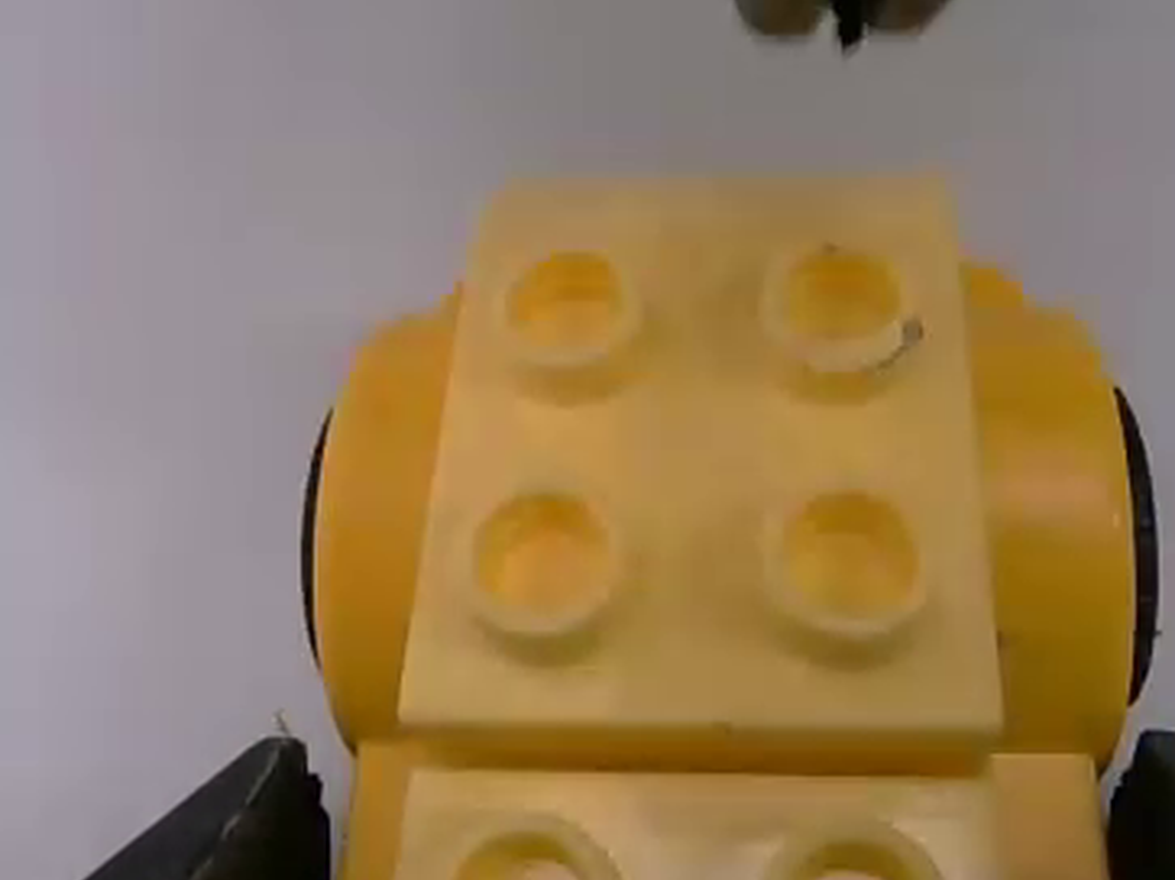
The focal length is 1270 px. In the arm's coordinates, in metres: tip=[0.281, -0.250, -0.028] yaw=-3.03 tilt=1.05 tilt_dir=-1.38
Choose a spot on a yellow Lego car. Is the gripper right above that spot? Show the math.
Yellow Lego car: pixel (694, 658)
Where the gripper would land: (694, 816)
Gap right in the picture ≈ 0.005 m
Gap up in the picture ≈ -0.001 m
Picture right, in the arm's axes = (cos(yaw), sin(yaw)) = (cos(-3.03), sin(-3.03)) = (-0.994, -0.111)
Picture up, in the arm's axes = (-sin(yaw), cos(yaw)) = (0.111, -0.994)
Move = gap right × picture right + gap up × picture up = 0.005 × (-0.994, -0.111) + (-0.001) × (0.111, -0.994) = (-0.005, 0.000) m
Target = tip + move = (0.281, -0.250) + (-0.005, 0.000) = (0.276, -0.250) m
Distance to move = √((-0.005)² + 0.000²) = 0.005 m
Lined up (within 0.02 m)? 0.005 < 0.02, so yes
